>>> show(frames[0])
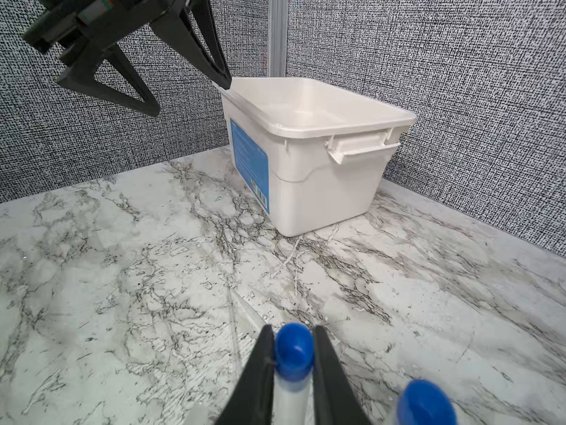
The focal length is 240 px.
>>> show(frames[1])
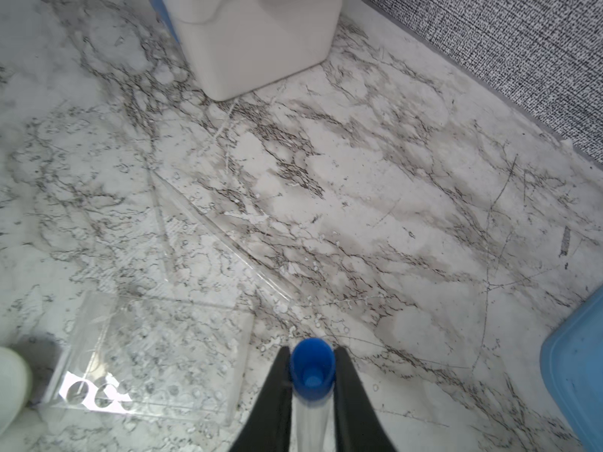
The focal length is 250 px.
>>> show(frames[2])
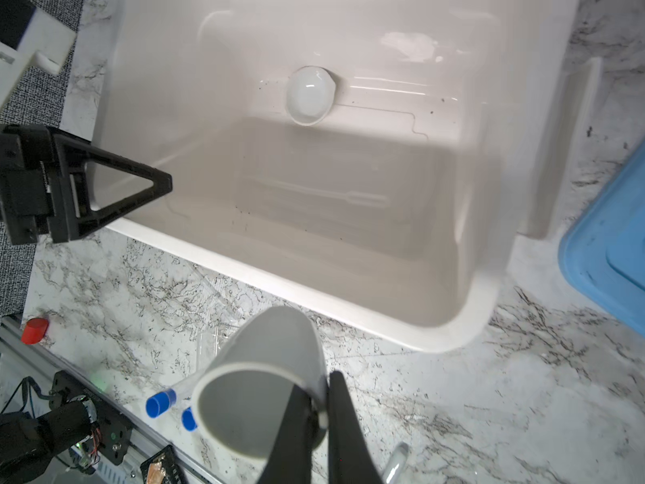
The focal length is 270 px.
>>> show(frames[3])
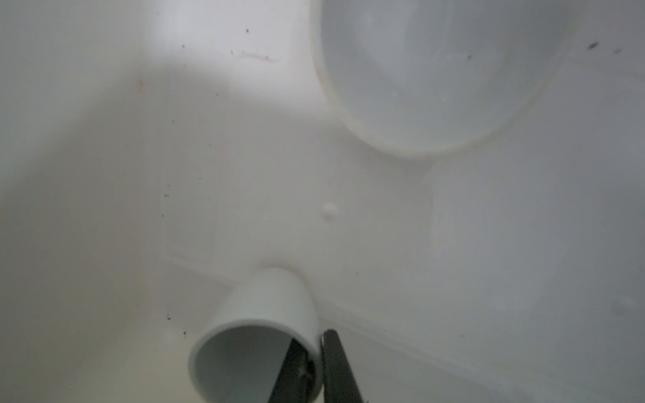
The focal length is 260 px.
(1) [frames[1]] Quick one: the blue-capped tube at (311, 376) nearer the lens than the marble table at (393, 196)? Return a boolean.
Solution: True
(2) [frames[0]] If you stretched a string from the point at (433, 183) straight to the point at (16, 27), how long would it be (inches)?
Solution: 32.0
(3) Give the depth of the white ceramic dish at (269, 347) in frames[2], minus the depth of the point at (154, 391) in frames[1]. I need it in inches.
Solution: -5.4
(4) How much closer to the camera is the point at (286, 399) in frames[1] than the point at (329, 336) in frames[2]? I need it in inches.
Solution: 10.7
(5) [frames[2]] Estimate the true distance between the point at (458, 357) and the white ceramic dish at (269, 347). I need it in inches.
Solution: 10.9
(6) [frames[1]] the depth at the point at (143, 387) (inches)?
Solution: 9.0
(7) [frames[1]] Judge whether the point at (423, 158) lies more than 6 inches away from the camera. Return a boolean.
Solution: True
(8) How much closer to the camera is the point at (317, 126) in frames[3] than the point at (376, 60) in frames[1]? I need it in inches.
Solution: 10.9
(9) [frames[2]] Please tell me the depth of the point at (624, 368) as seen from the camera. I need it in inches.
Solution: 10.0
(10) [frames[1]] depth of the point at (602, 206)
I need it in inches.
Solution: 12.9
